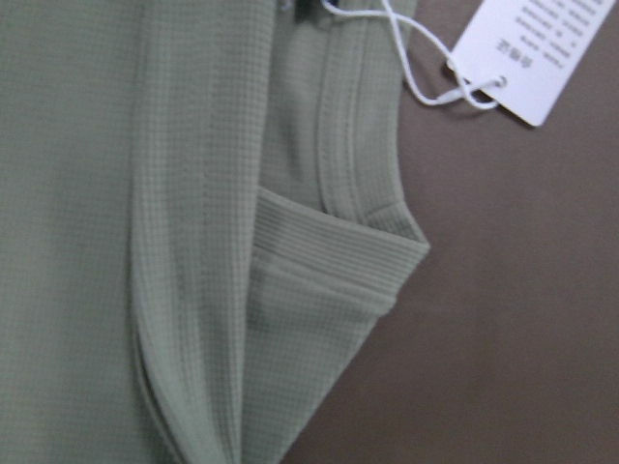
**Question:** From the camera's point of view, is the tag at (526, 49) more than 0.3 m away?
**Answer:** no

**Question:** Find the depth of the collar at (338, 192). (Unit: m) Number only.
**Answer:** 0.14

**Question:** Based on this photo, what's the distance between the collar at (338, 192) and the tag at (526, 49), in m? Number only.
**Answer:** 0.08

